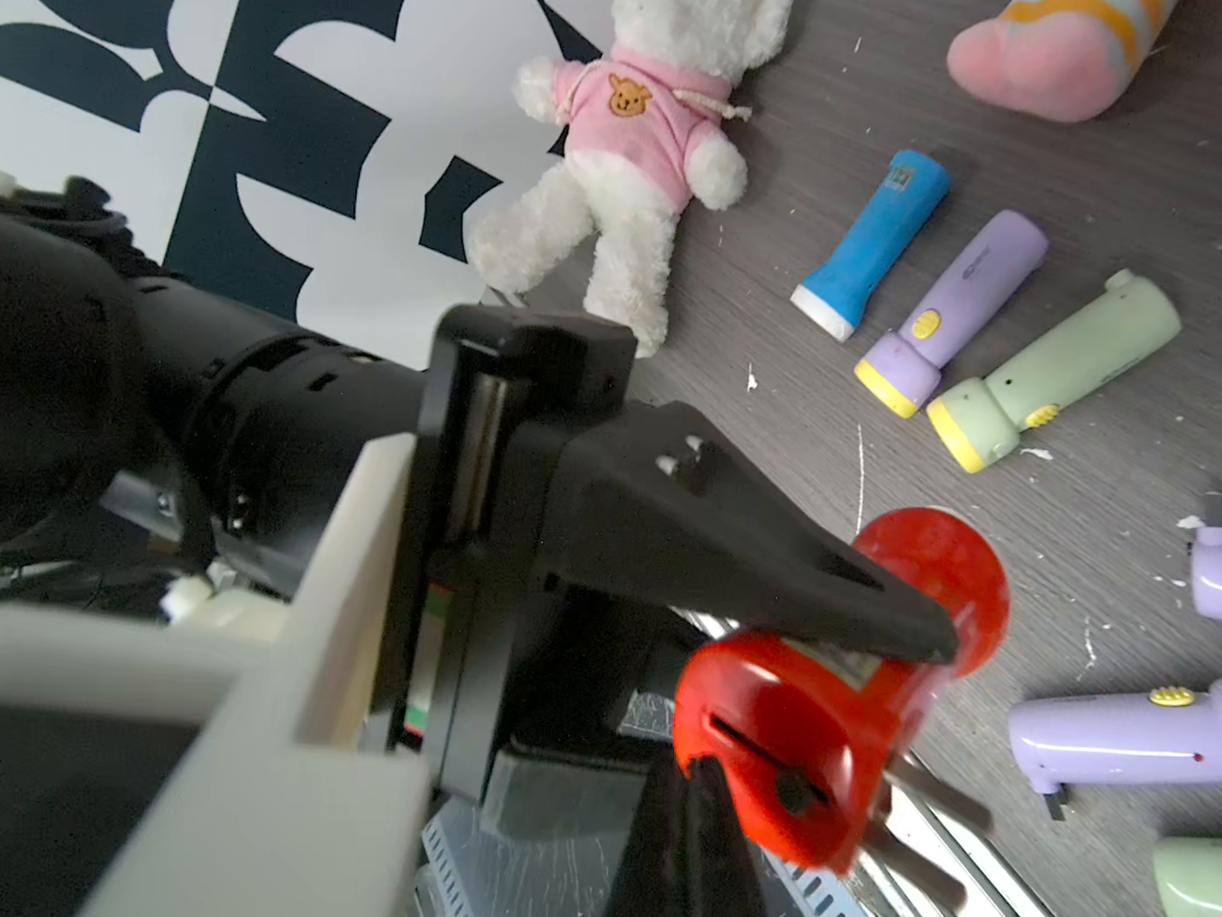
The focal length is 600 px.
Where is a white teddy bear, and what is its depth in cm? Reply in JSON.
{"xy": [698, 10], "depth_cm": 43.9}
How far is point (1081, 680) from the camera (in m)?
0.322
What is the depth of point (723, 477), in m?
0.142
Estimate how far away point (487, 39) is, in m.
0.573
